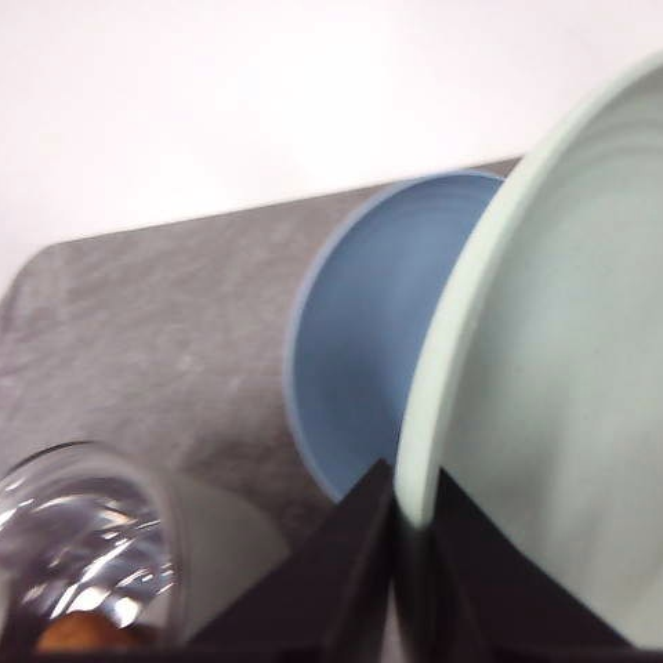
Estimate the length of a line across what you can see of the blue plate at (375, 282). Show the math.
Actual span ≈ 16.0 cm
Edge pixels: (310, 472), (423, 178)
Apparent span = √((423 - 310)² + (472 - 178)²) = 315 px
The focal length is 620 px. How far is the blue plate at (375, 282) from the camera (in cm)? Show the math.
Depth = focal length × actual span / apparent span = 620 × 16.0 / 315 = 31.5 cm
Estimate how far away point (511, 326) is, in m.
0.143
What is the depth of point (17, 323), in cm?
83.0
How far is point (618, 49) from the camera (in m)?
0.463
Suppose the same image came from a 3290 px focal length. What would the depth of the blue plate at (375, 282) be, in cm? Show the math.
Depth = focal length × actual span / apparent span = 3290 × 16.0 / 315 = 167.1 cm
